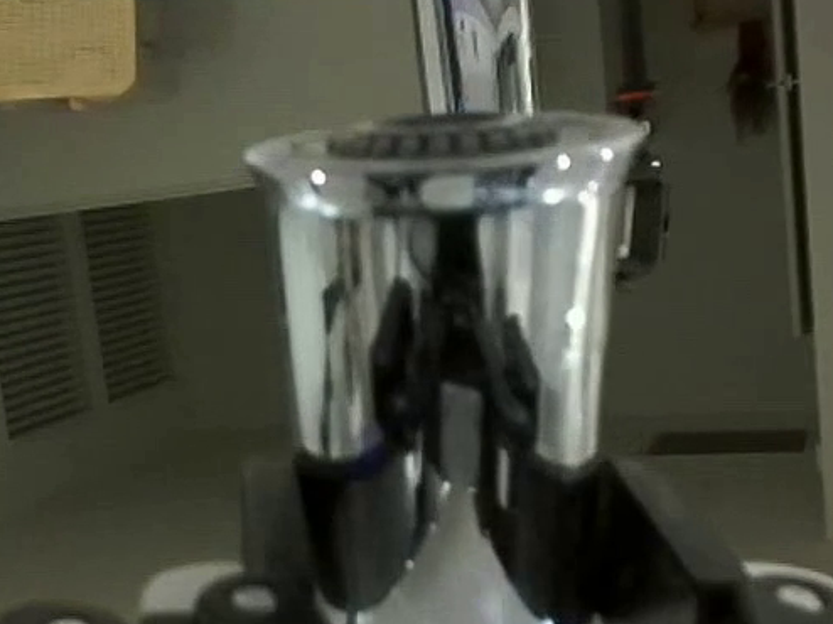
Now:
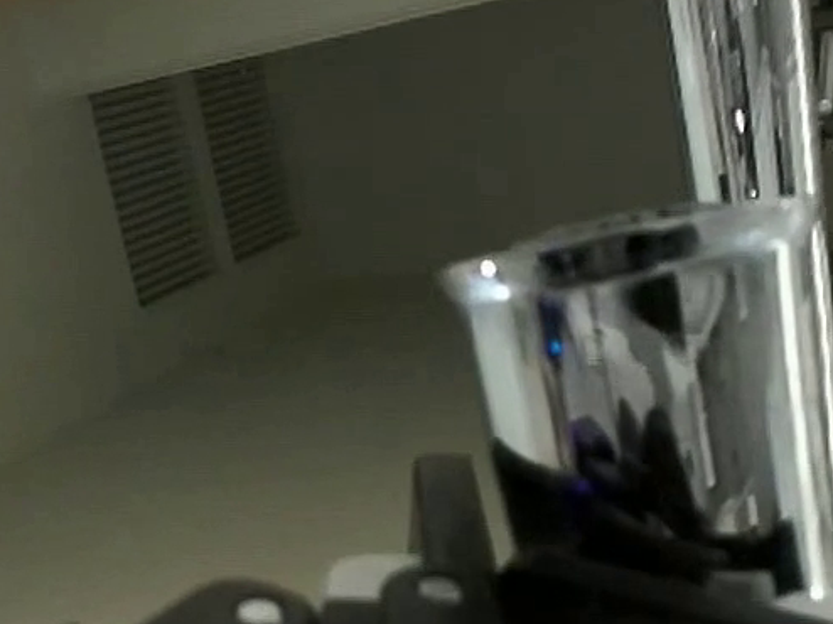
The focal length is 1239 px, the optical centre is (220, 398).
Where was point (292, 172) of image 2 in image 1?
[171, 319]
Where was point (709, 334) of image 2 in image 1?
moved
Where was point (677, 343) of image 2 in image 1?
moved
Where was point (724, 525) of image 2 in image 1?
moved
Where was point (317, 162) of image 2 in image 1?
[196, 311]
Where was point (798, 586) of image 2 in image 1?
moved
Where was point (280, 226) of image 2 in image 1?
[156, 370]
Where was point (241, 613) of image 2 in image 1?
on the gripper
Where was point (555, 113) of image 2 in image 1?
hidden
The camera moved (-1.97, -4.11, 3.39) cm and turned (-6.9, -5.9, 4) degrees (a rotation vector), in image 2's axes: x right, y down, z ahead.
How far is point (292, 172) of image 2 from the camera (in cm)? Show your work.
In image 1: (171, 319)
Lens distortion: small
Corrected for the turn = (171, 319) rotated by (6.9, 5.9, -4) degrees = (288, 166)
Disparity in y = 166 - 172 = -6 px, too small to triangulate
Depth ≈ 791.2 cm
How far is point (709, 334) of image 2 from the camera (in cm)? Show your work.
In image 1: it moved, so can't triangulate
Depth ≈ 13.1 cm
